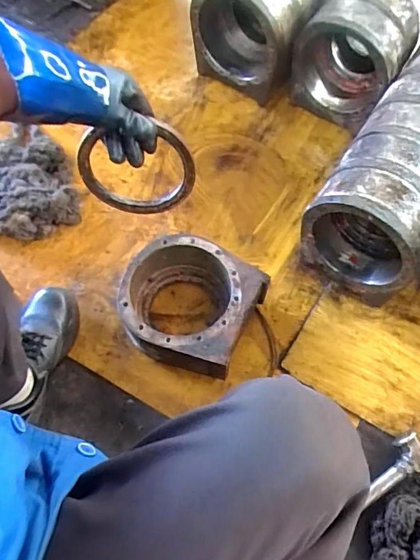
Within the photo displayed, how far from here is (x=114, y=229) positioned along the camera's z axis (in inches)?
38.60

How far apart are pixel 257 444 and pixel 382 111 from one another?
762 mm

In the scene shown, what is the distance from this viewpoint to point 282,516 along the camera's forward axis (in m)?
0.298

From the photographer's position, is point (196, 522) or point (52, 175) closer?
point (196, 522)

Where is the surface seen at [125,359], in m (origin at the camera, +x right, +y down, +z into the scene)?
(-0.156, 0.151, 0.867)

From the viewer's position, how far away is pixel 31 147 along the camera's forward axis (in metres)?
0.996

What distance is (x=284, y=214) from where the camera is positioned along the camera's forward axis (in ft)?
3.307

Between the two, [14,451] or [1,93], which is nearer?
[14,451]

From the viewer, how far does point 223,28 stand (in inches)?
41.47

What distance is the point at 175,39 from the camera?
46.31 inches

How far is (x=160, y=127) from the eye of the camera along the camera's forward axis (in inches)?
24.25

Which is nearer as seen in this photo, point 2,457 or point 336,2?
point 2,457

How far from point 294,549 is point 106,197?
0.538 m

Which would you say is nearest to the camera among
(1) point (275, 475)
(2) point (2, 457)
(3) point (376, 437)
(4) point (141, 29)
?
(1) point (275, 475)

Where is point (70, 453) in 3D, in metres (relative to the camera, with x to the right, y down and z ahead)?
(-0.148, 0.186, 0.489)

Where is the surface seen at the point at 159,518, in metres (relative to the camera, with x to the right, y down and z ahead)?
(-0.036, 0.172, 0.320)

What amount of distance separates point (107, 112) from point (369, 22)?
0.616 m

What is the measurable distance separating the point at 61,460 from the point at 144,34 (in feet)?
3.330

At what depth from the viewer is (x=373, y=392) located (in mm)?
831

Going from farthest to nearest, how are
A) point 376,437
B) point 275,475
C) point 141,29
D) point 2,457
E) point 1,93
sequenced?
point 141,29, point 376,437, point 1,93, point 2,457, point 275,475

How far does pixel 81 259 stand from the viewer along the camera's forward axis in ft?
3.101

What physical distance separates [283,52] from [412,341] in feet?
2.209

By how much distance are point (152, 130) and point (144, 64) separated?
2.049ft
